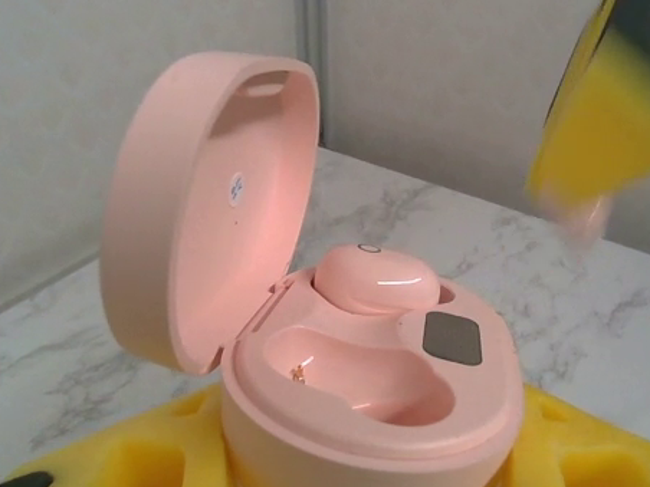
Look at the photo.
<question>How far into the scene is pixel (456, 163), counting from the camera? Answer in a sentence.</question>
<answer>Pixel (456, 163) lies at roughly 81.7 centimetres from the camera.</answer>
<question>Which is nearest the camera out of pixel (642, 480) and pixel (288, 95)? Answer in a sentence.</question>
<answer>Of the two, pixel (642, 480) and pixel (288, 95), the one nearest the camera is pixel (642, 480).</answer>
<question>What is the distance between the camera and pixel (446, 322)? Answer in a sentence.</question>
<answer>Pixel (446, 322) is at a depth of 8.3 centimetres.</answer>
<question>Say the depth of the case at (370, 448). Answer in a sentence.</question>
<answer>The camera sees the case at (370, 448) at a depth of 5.6 centimetres.</answer>
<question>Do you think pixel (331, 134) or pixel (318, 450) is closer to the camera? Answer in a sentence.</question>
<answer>Comparing pixel (331, 134) with pixel (318, 450), the nearer to the camera is pixel (318, 450).</answer>
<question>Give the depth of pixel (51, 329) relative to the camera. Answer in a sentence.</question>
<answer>Pixel (51, 329) appears at a camera distance of 55.4 centimetres.</answer>
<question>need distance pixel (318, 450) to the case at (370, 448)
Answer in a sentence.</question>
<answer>Measured point to point, pixel (318, 450) and the case at (370, 448) are 0.5 centimetres apart.</answer>
